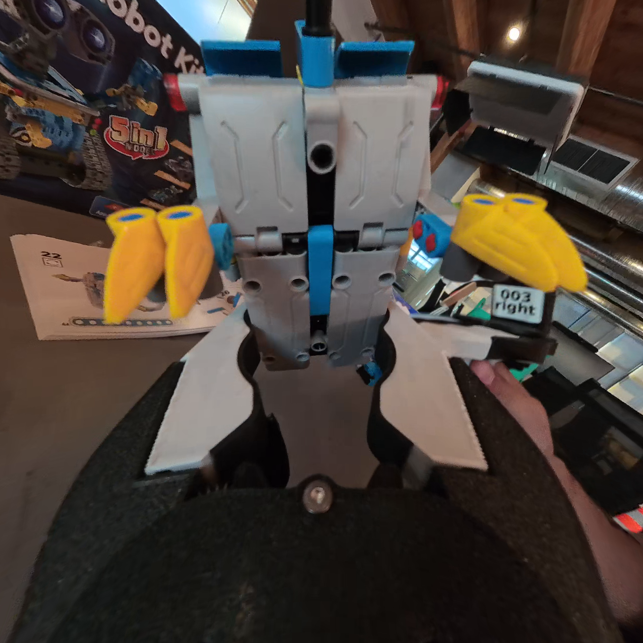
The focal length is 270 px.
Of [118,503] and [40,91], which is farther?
[40,91]

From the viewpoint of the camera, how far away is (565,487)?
0.216 metres

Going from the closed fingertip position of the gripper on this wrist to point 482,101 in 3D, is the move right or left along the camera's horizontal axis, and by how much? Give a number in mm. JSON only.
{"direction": "right", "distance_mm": 440}

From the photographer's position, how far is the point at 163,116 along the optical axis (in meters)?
0.293

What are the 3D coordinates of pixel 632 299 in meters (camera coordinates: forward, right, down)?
(4.329, 4.984, -0.357)

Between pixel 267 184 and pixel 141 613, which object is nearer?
pixel 141 613

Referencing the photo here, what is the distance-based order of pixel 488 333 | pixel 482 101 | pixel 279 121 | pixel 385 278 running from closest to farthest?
pixel 279 121, pixel 385 278, pixel 488 333, pixel 482 101

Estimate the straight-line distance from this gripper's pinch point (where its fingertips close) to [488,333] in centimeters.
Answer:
11.0

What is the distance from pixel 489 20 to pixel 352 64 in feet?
15.539

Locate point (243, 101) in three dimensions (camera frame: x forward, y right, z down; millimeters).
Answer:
(63, -18, -51)

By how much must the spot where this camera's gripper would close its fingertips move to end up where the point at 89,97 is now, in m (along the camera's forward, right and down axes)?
(0.095, -0.213, -0.191)

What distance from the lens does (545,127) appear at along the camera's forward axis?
67.4 centimetres

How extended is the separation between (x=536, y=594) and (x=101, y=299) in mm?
302

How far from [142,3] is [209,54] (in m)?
0.280

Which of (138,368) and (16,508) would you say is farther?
(138,368)

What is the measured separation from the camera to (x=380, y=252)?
8.9 cm

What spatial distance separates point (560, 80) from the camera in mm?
584

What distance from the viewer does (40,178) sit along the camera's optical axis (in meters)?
0.270

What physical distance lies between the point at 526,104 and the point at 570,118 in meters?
0.111

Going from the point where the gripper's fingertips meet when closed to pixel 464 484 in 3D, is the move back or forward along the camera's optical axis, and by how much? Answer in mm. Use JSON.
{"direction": "back", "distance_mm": 95}

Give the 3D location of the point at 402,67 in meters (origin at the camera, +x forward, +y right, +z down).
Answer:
(0.075, 0.023, -0.071)

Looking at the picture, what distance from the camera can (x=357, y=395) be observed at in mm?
396

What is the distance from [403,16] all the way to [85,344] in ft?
17.879

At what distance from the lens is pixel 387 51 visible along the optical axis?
71mm

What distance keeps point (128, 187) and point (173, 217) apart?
1.179 feet

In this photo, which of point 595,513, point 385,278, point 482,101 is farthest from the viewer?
point 482,101

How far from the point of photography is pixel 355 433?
0.320 m
